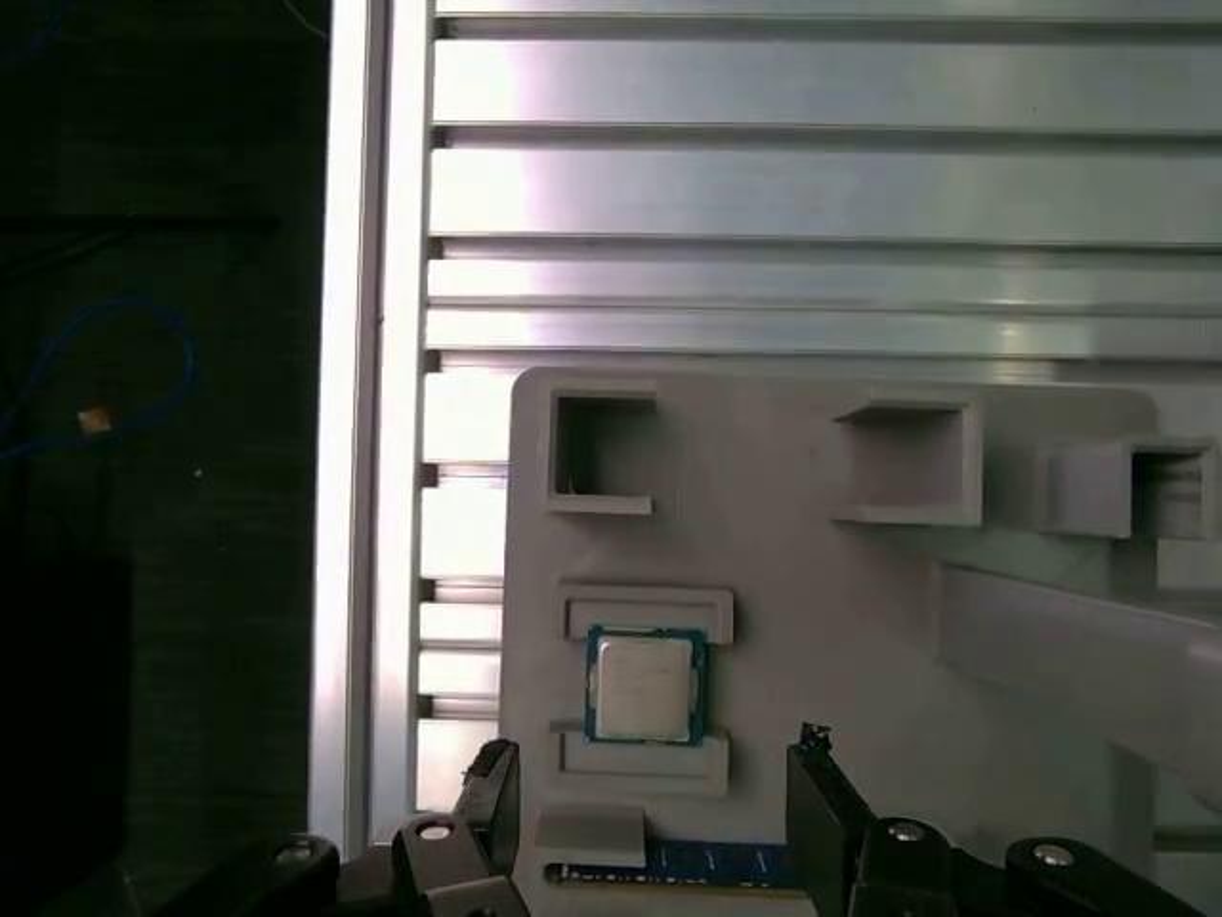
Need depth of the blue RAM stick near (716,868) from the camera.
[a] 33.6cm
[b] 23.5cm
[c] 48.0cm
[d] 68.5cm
[b]
